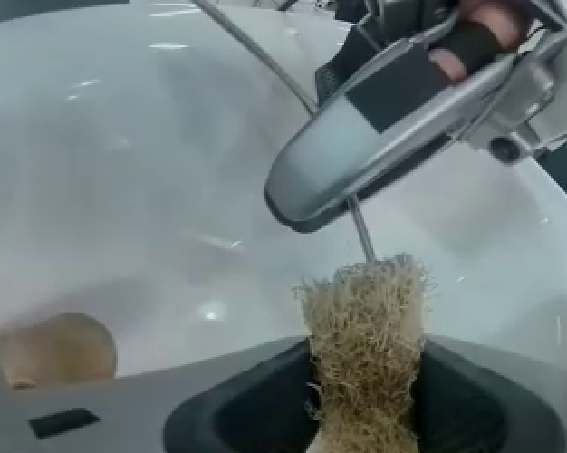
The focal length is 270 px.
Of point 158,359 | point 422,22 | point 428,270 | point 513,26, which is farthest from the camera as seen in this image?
point 428,270

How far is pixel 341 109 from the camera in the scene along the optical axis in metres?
0.077

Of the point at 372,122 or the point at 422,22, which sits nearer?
the point at 372,122

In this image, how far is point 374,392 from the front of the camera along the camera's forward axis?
3.15 inches

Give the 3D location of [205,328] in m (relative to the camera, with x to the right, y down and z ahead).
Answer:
(-0.048, 0.061, 0.167)

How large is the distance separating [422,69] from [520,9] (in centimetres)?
5.2

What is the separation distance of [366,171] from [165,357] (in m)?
0.145

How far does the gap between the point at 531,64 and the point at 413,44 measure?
0.148 ft

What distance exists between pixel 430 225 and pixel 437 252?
27 mm

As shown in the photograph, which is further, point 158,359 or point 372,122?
point 158,359

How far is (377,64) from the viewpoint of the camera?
0.072 metres

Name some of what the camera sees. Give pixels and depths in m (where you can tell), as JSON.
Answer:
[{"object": "tan knob", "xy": [55, 348]}, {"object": "tan loofah scrubber", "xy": [365, 365], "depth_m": 0.079}]

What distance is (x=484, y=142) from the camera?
0.381ft

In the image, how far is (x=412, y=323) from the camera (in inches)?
3.07

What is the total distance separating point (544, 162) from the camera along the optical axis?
844mm

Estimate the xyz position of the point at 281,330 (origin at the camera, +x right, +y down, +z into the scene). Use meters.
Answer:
(-0.003, 0.069, 0.184)

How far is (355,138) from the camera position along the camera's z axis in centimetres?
7.6

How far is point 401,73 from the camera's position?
6.9cm
